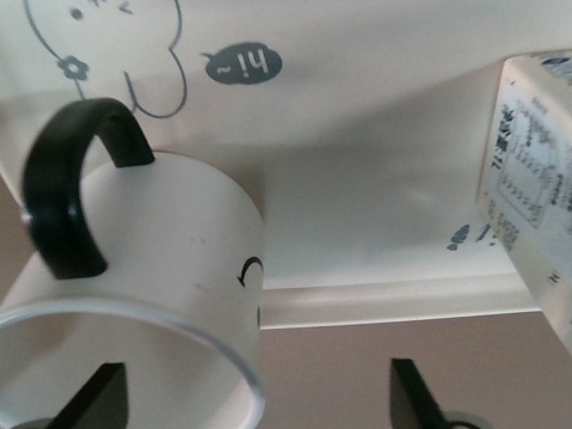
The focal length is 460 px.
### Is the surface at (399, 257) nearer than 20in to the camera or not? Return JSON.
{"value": true}

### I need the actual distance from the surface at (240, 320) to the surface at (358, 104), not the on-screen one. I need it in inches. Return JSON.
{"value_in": 3.7}

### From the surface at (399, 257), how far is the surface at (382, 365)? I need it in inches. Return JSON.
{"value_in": 3.7}

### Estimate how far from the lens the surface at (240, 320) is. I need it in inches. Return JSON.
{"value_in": 5.8}

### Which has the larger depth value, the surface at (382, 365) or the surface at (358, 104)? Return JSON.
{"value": "surface at (382, 365)"}

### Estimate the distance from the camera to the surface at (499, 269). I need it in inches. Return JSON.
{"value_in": 9.4}

